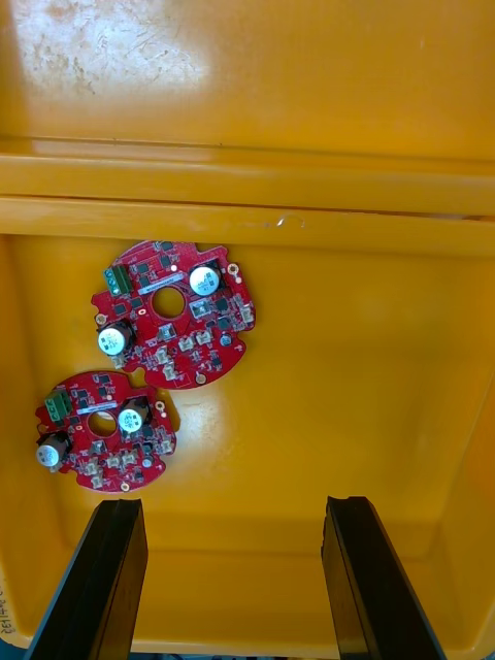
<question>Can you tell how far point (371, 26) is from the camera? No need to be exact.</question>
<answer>7 in.</answer>
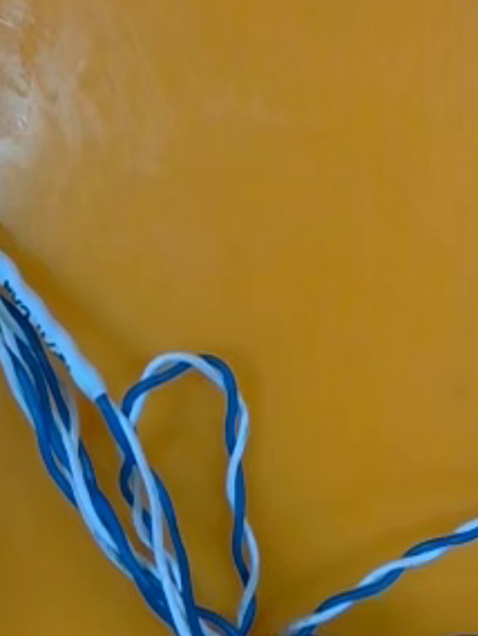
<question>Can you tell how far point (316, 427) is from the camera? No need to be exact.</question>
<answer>4 in.</answer>
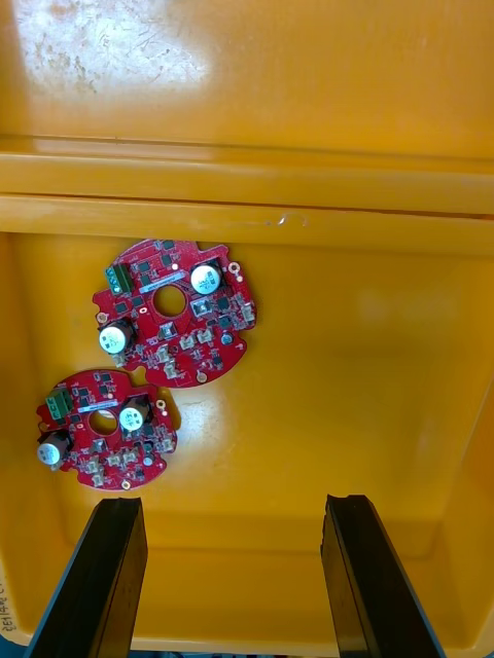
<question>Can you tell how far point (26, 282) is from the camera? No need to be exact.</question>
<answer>9 in.</answer>
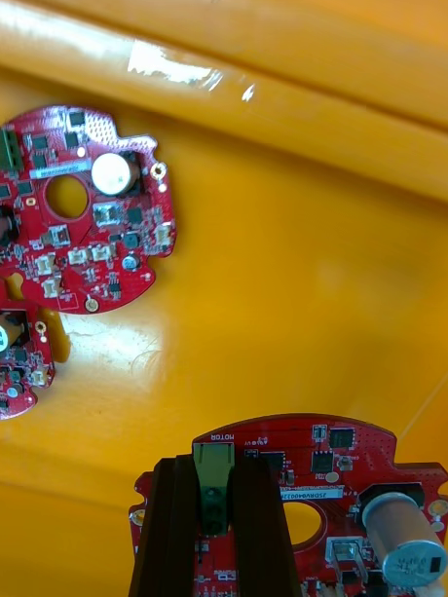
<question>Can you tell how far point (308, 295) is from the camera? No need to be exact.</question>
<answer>7 in.</answer>
